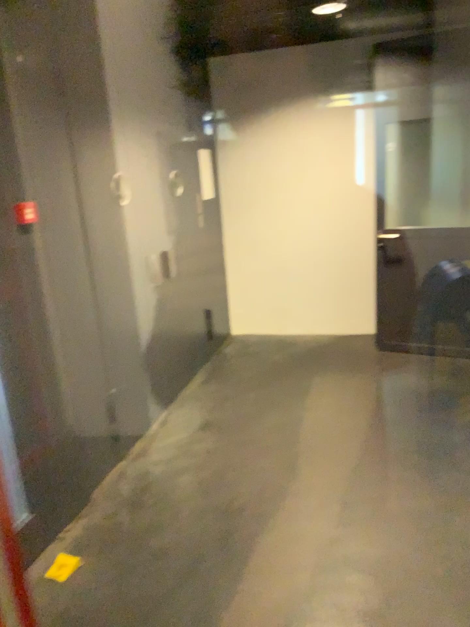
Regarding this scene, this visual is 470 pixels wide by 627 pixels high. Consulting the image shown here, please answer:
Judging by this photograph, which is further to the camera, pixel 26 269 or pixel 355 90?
pixel 355 90

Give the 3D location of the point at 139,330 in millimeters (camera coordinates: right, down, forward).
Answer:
(-615, 157, 3432)

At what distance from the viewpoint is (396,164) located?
4418 millimetres

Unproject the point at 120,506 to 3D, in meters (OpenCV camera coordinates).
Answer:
(-0.58, 1.02, 2.69)

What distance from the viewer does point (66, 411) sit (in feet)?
8.79

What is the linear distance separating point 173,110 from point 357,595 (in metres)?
3.58

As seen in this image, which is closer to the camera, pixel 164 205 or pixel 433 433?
pixel 433 433

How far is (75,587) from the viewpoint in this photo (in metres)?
2.17

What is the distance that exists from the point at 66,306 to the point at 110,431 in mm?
875

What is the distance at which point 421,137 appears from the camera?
4.31 metres

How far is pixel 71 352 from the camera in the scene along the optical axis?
2730 mm

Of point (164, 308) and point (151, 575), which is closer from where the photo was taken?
point (151, 575)

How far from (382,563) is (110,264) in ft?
6.91

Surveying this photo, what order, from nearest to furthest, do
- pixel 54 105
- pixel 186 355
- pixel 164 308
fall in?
pixel 54 105 → pixel 164 308 → pixel 186 355

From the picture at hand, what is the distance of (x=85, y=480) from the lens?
281cm

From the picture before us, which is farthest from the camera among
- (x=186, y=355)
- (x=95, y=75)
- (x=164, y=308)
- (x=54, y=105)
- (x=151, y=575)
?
(x=186, y=355)

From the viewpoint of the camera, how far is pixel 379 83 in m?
3.96

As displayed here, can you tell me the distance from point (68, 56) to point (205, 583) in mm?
2597

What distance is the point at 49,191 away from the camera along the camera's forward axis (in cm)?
254

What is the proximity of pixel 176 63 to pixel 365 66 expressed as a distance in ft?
5.05

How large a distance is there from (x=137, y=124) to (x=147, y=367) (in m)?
1.61

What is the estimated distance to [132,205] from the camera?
134 inches

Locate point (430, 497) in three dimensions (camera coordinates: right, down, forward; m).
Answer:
(0.95, 0.92, 2.53)
